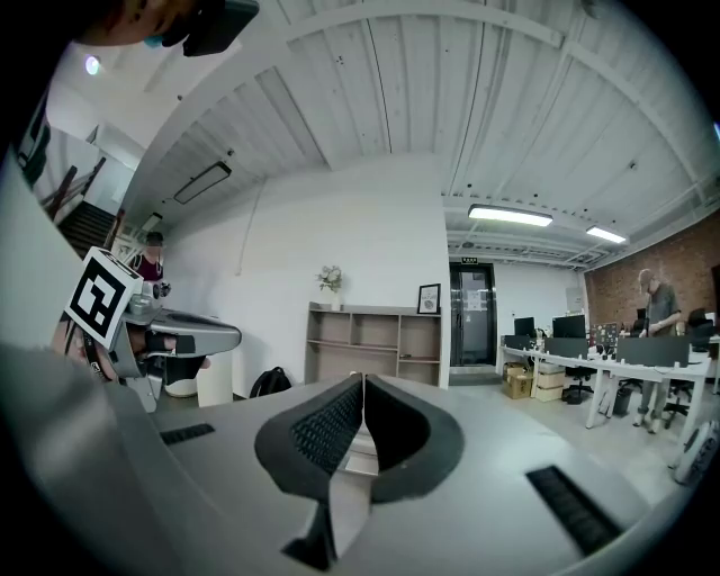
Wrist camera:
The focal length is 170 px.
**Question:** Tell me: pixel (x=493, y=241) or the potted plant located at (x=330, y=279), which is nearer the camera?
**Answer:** It's the potted plant located at (x=330, y=279).

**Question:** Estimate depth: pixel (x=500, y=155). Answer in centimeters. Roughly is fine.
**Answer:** 123 cm from the camera.

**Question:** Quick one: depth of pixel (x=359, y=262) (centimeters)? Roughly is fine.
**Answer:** Maybe 129 cm.

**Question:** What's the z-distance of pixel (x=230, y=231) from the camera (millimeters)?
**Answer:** Approximately 1718 mm.

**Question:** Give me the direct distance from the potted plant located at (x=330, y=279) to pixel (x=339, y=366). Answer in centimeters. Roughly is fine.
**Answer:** That's roughly 63 cm.

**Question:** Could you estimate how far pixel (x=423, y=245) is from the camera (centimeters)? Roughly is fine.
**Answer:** Around 121 cm.

